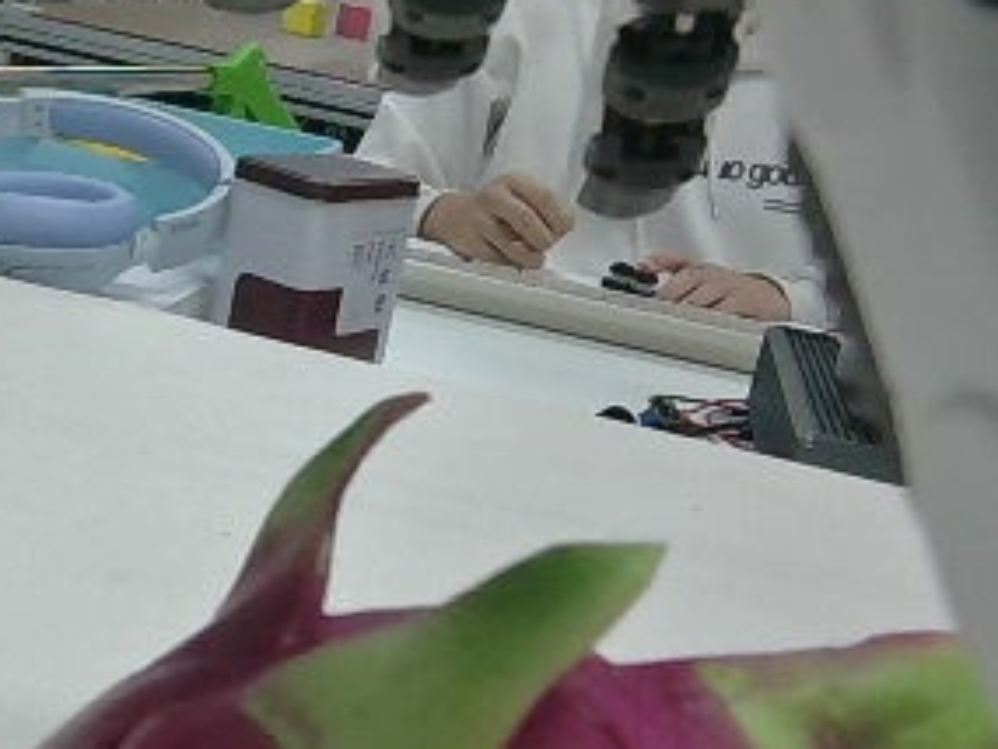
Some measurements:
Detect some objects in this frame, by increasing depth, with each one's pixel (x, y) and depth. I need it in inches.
black electronic device: [800, 407], 31.4 in
white keyboard: [432, 274], 45.0 in

